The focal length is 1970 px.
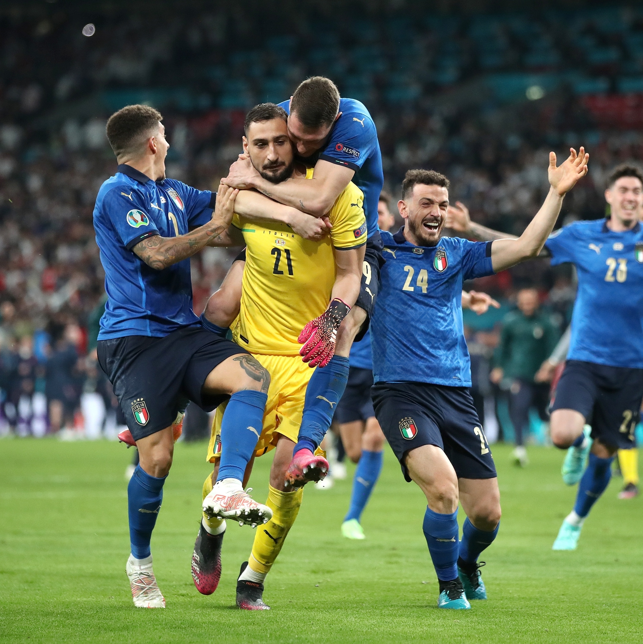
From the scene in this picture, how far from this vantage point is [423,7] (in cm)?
6147

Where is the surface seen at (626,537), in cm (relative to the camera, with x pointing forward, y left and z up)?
(1637, -253, -179)

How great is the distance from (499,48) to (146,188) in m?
48.6

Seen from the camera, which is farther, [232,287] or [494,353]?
[494,353]

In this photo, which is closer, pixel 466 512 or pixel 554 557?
pixel 466 512

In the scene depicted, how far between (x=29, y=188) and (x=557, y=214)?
48.1 m

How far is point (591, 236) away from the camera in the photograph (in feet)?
51.5

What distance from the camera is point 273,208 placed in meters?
10.3

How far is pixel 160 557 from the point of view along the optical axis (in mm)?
14164

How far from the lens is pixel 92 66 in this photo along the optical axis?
216 ft

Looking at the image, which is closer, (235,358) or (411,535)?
(235,358)

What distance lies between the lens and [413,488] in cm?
2406

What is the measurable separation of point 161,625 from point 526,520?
9419 millimetres

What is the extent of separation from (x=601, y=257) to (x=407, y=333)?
14.3ft

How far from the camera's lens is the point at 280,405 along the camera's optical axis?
1068cm

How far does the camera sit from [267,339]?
10.8 metres

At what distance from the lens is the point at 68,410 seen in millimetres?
45750

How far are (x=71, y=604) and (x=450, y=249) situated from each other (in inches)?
124

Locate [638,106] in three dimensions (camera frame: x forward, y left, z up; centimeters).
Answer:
(5197, -835, 569)

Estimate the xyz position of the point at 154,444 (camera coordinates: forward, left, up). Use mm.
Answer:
(10141, 861, -630)

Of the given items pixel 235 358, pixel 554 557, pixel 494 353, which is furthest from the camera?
pixel 494 353

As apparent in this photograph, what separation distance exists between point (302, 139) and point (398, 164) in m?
41.9

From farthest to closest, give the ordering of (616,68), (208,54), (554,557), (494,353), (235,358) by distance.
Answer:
(208,54)
(616,68)
(494,353)
(554,557)
(235,358)
